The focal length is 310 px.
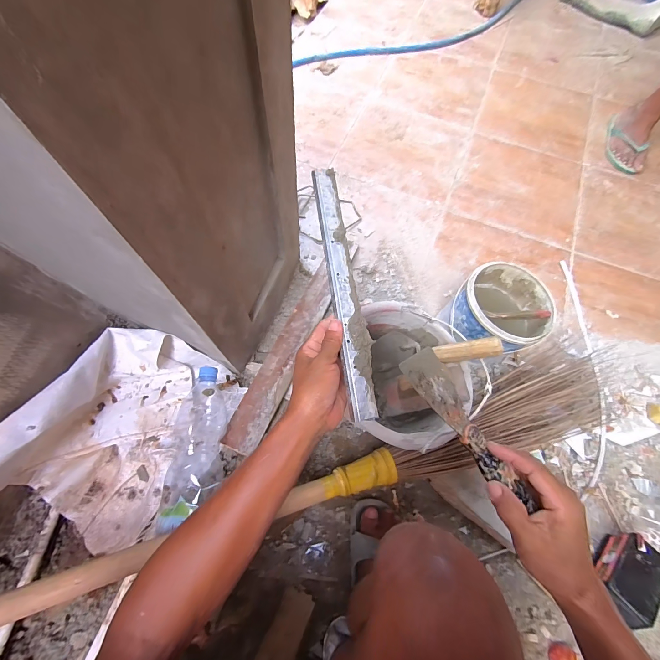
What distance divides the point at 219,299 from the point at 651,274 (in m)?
1.155

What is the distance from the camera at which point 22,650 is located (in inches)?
18.21

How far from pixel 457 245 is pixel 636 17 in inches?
53.58

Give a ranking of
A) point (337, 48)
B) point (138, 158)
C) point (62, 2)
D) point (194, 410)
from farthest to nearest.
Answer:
1. point (337, 48)
2. point (194, 410)
3. point (138, 158)
4. point (62, 2)

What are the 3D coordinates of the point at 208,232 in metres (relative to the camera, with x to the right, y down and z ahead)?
(-0.147, -0.117, 0.374)

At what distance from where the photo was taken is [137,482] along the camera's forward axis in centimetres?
53.4

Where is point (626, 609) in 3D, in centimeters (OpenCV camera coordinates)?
(45.4, 42.8, 47.4)

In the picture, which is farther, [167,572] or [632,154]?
[632,154]

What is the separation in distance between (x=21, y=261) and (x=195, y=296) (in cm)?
26.9

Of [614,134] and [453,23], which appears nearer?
[614,134]

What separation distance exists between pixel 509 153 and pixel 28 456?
1417 millimetres

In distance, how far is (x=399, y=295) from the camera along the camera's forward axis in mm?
805

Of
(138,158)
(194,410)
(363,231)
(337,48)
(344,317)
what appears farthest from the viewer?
(337,48)

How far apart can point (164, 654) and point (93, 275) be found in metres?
0.522

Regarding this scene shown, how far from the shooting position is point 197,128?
0.299m

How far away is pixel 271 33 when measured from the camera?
0.352 meters

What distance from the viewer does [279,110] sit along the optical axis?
17.12 inches

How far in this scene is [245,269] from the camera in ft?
1.738

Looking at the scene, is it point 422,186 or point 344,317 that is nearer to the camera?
point 344,317

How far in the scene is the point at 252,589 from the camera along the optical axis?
1.692ft

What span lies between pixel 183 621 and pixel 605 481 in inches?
31.14

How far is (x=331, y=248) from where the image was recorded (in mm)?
392

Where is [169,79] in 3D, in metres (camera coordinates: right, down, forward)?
(-0.129, -0.201, 0.248)
